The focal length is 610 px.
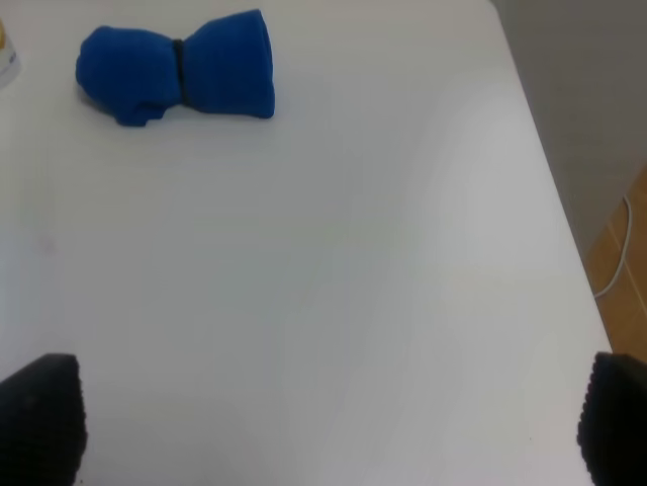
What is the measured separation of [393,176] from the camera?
1.591ft

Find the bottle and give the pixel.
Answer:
(5, 63)

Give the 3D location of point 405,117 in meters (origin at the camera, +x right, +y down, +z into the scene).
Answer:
(0.073, -0.111, 0.525)

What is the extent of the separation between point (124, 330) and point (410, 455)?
19.8 centimetres

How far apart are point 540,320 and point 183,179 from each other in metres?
0.283

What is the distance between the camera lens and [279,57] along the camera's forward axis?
571 mm

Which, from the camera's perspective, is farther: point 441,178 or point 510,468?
point 441,178

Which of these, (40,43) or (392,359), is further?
(40,43)

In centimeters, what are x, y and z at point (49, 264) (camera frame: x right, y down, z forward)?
(-19.1, 1.3, 43.2)

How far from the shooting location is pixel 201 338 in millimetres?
399

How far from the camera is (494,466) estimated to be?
35.4cm

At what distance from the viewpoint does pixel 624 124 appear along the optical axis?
858 millimetres

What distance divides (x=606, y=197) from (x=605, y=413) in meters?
0.999

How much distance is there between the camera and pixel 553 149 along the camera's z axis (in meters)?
0.899

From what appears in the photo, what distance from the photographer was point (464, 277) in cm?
42.9

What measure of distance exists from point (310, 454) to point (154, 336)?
0.419 feet

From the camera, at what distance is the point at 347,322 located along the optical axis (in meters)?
0.407

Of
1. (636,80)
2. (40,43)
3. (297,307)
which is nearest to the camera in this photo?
(297,307)
